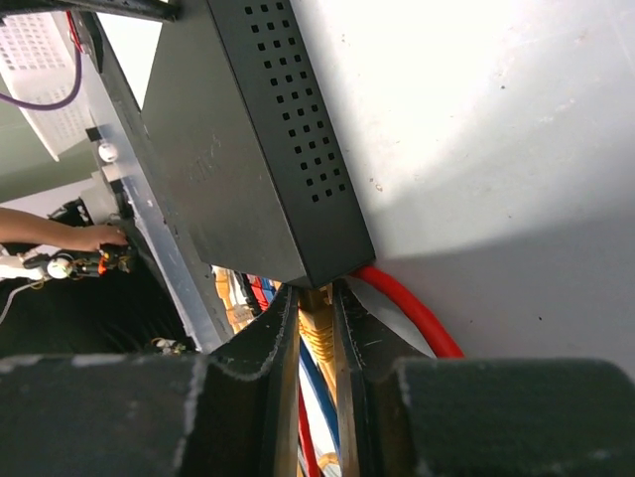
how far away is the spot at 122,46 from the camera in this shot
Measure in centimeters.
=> 32.5 cm
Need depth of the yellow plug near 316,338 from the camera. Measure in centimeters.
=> 13.9 cm
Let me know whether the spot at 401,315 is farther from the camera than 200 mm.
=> no
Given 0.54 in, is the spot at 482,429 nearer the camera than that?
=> no
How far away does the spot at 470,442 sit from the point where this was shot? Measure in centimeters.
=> 3.0 cm
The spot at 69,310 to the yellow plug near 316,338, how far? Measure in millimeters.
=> 999 mm
